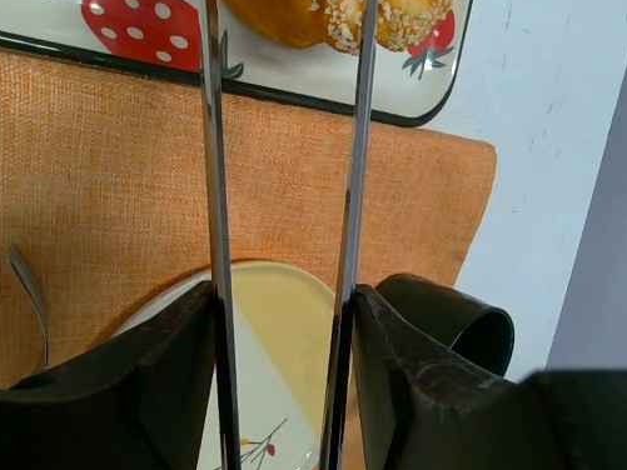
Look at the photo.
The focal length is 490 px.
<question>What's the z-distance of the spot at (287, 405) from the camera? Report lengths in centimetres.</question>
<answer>34.3 centimetres</answer>
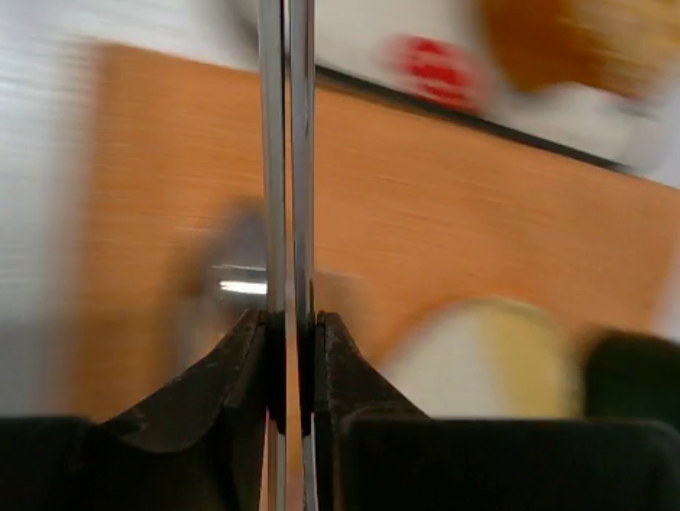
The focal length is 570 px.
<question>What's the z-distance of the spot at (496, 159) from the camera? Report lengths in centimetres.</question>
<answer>32.0 centimetres</answer>
